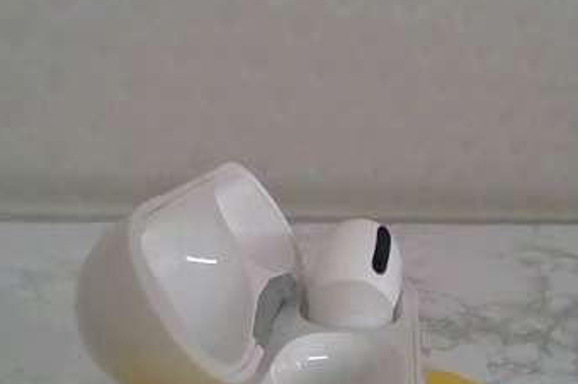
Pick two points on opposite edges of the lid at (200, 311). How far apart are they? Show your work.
Actual size ≈ 2.2 cm
Endpoints: (146, 202), (236, 383)
Size in pixels = √((236 − 146)² + (383 − 202)²) = 202 px
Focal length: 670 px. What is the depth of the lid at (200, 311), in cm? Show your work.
Depth = focal length × actual size / size in pixels = 670 × 2.2 / 202 = 7.3 cm
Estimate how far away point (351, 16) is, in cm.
57.3
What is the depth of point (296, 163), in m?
0.657
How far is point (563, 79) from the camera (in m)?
0.698
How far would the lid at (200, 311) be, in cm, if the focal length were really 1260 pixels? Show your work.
Depth = focal length × actual size / size in pixels = 1260 × 2.2 / 202 = 13.7 cm
